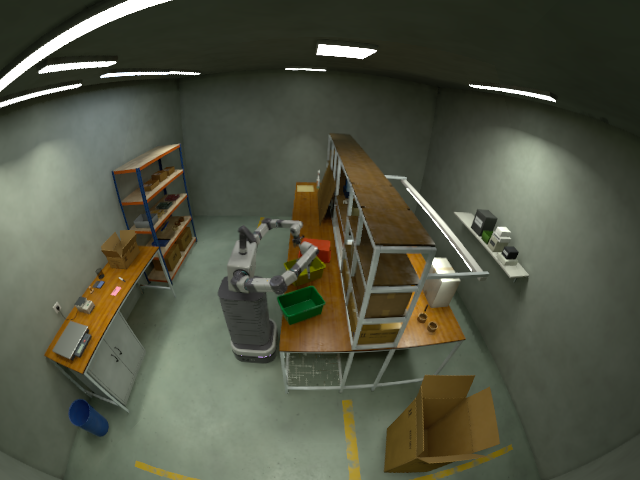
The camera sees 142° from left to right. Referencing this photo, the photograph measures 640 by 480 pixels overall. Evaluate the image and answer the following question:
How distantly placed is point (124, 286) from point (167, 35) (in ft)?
7.644

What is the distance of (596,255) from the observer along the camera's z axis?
1257 mm

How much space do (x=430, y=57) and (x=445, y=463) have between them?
304.2 cm

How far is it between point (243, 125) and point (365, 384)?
443.5 centimetres

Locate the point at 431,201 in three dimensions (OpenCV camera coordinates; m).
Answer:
(2.118, -0.731, 4.564)

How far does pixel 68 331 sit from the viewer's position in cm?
144.3

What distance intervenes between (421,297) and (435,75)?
2520 mm

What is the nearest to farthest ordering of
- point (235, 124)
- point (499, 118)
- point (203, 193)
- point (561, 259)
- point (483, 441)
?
point (483, 441), point (561, 259), point (499, 118), point (235, 124), point (203, 193)

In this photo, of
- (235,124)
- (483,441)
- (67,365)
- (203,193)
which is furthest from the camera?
(203,193)

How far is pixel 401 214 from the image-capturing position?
1627 millimetres

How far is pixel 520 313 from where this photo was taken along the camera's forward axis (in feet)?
7.177

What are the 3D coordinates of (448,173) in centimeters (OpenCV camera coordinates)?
(216.9, -112.2, 389.5)

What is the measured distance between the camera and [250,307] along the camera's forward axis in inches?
83.02

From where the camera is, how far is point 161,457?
1.433m

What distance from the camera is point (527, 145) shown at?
2.061m

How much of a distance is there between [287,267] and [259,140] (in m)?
2.960

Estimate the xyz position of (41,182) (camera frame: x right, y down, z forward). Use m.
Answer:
(-2.495, -0.515, 1.295)

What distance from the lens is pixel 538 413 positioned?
1.535m

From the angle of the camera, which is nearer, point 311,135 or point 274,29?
point 274,29

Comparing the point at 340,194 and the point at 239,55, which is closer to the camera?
the point at 239,55

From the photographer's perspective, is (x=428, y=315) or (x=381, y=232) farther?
(x=428, y=315)

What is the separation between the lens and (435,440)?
64.53 inches

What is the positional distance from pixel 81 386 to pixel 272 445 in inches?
85.06
